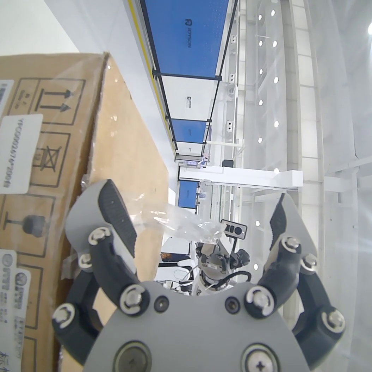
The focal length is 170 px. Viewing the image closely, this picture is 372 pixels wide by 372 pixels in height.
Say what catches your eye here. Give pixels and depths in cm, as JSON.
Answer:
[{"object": "labelled box", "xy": [36, 140], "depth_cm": 10.0}]

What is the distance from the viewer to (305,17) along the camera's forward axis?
471.0cm

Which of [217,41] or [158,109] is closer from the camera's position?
[217,41]

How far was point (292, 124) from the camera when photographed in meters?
5.10

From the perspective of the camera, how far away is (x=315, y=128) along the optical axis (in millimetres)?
4703

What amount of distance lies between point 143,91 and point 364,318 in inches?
252.12

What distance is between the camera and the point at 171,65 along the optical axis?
2589mm

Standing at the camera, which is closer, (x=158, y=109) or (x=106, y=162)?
(x=106, y=162)

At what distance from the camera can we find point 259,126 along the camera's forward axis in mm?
6645

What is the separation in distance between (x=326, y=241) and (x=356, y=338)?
2358 mm

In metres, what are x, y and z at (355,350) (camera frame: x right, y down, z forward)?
(3.916, 3.849, 3.057)

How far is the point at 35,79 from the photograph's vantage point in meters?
0.10

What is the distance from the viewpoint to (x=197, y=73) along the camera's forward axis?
8.793 ft

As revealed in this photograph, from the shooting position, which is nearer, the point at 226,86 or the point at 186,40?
the point at 186,40

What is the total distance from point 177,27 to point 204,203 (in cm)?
586.5

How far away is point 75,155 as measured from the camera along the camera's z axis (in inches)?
3.94

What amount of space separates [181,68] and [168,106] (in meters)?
1.04

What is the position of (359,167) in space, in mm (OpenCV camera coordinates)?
(4243, -462, 3638)
